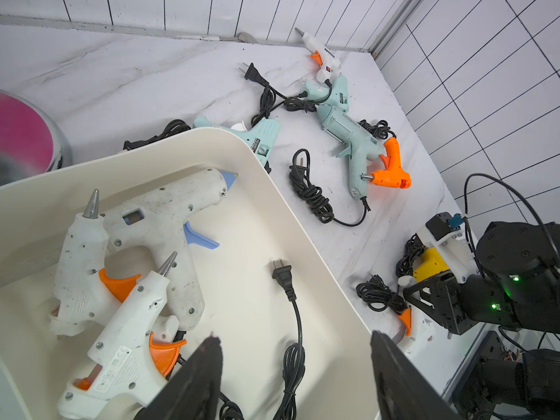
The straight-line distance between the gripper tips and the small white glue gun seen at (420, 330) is 353 millimetres.
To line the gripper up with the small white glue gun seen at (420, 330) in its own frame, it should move 199 millimetres to the right and 228 millimetres down.
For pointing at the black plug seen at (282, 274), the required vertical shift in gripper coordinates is down.
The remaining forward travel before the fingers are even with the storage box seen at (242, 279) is 177 millimetres.
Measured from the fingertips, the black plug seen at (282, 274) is 226 millimetres away.
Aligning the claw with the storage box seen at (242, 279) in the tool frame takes 63 millimetres to the left and 129 millimetres down.
